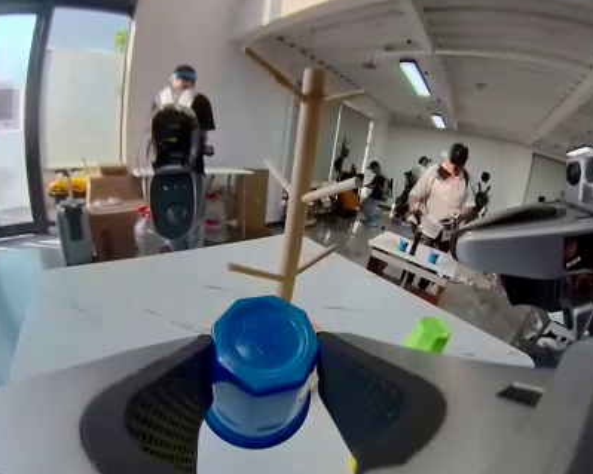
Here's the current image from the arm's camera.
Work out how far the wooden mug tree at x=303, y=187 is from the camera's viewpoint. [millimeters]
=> 214 mm
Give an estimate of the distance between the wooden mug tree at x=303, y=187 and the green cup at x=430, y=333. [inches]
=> 9.6 in
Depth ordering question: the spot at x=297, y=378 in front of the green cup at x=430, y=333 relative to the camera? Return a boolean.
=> true
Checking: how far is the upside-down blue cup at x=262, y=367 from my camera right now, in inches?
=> 3.2 in
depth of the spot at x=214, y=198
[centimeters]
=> 218.8 cm
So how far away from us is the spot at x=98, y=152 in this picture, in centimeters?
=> 173.9 cm
